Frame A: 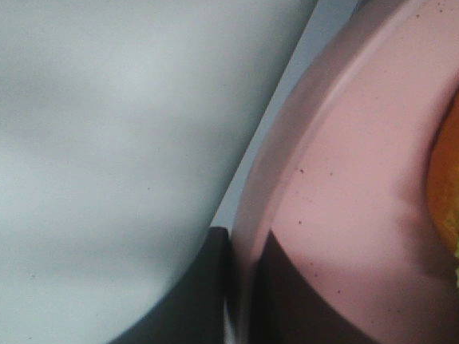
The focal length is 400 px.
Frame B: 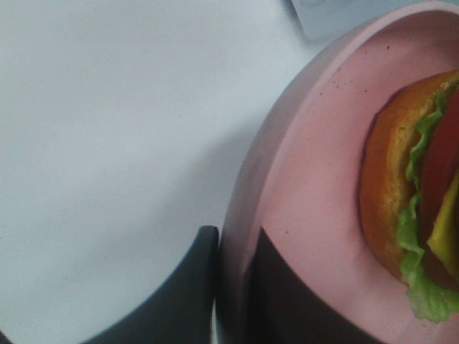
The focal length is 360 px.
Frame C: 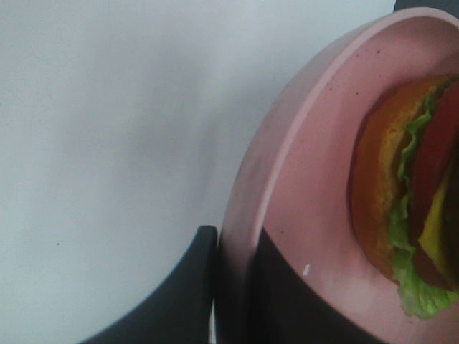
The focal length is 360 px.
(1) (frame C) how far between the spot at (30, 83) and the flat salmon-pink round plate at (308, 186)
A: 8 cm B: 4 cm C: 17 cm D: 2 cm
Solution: C
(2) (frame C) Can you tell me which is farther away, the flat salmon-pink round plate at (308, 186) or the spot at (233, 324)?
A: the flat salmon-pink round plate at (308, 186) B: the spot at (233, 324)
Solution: A
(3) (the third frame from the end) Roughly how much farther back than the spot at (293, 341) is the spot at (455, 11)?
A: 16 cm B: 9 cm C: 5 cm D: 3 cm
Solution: C
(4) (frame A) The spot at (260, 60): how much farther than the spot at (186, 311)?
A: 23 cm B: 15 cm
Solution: B
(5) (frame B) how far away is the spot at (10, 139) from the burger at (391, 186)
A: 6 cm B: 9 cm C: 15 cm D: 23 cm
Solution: D
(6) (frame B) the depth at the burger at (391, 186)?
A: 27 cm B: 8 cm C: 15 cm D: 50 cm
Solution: C
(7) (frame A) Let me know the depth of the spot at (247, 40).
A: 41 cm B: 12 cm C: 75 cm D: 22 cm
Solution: D
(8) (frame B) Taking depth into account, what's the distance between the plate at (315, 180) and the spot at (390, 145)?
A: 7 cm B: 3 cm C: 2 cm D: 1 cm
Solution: B
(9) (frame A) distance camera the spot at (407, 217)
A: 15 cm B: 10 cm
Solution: A
